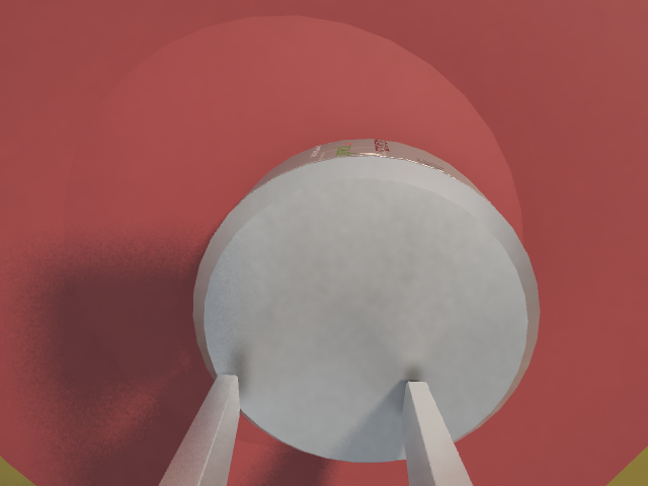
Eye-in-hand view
- Compute the norm of the vector from the point at (62, 103) to the plate seen at (254, 93).
- about 54 mm
- hey which is further back, the plate seen at (254, 93) or the can seen at (365, 299)
- the plate
- Let me know the depth of the point at (98, 278).
- about 156 mm
- How far is the point at (35, 381) away from the can seen at (365, 299)?
- about 122 mm
- which one closer to camera, the point at (207, 381) or the point at (62, 103)?
- the point at (62, 103)
